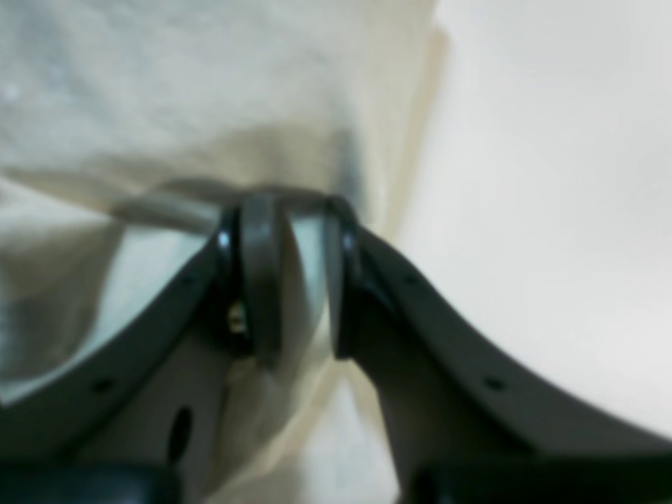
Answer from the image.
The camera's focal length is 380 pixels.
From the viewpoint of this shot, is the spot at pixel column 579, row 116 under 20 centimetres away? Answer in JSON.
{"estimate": true}
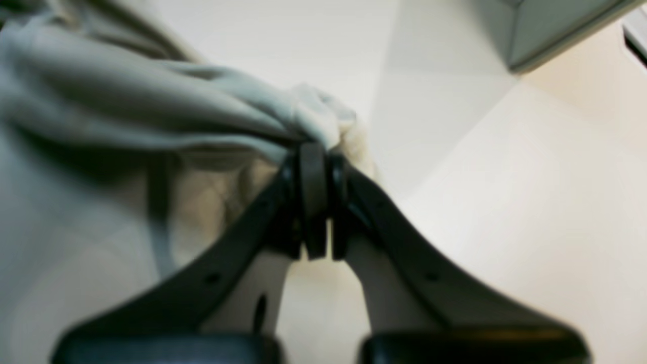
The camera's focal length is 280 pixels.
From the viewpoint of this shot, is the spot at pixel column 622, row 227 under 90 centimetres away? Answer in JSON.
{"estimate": true}
